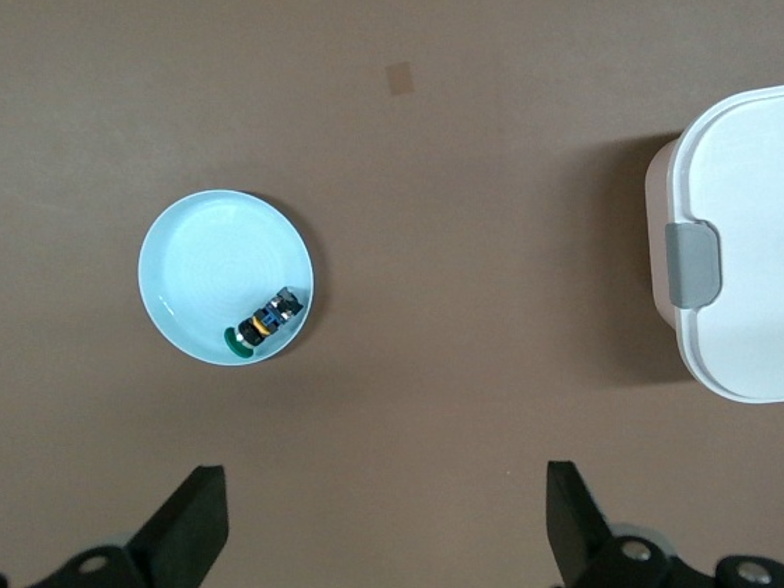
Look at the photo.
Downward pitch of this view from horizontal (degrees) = 77
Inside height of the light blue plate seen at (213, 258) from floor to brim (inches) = 0.6
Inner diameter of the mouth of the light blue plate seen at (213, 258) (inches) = 6.9
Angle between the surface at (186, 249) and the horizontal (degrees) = 0
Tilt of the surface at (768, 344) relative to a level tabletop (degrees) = 1
